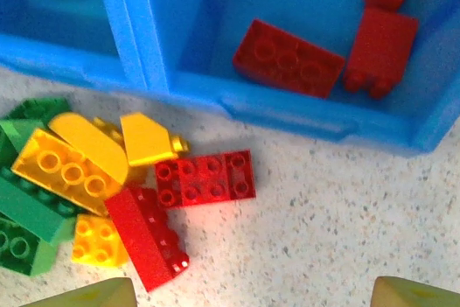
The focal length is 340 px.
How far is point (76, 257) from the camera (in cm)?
21.9
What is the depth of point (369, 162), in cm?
22.7
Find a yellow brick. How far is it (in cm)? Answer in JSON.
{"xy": [98, 243], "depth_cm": 22.2}
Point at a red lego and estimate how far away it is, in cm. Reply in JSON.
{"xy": [273, 57], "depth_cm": 21.4}
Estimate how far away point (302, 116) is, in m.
0.181
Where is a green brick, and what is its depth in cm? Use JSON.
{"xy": [43, 212], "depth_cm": 21.6}
